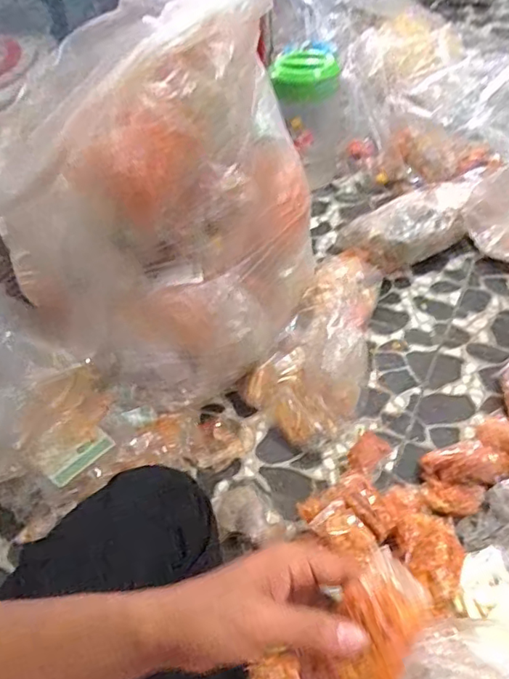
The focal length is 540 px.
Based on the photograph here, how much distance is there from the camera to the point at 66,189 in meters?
0.69

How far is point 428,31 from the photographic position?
143.4 cm

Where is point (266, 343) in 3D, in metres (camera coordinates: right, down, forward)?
(0.020, 0.010, 0.852)

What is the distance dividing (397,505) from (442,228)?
0.60m

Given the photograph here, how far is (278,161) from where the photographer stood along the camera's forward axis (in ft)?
2.56

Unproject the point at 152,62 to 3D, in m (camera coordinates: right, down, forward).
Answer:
(-0.108, -0.293, 0.620)

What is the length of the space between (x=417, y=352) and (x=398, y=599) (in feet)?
2.31

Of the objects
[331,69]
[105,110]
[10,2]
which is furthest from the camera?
[331,69]

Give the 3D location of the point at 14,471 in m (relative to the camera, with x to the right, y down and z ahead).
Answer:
(-0.297, 0.169, 0.683)

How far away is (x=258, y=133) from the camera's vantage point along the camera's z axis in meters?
0.75

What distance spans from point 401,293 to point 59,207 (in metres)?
0.65

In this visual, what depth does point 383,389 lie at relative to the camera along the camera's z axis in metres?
0.89

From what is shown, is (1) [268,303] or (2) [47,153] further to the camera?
(1) [268,303]

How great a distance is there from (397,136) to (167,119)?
85.4 centimetres

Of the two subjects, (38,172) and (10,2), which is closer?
(38,172)

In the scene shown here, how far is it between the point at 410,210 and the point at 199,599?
93.9 cm

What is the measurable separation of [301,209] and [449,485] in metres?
0.46

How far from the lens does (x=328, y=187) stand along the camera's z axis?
1.39m

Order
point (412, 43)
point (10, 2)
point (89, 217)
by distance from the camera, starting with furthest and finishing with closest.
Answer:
point (412, 43) → point (10, 2) → point (89, 217)

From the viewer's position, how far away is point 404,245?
1050mm

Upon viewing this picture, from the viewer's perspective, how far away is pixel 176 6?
0.63m

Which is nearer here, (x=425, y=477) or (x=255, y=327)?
(x=425, y=477)

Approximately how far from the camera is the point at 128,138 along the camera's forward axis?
64.3 cm
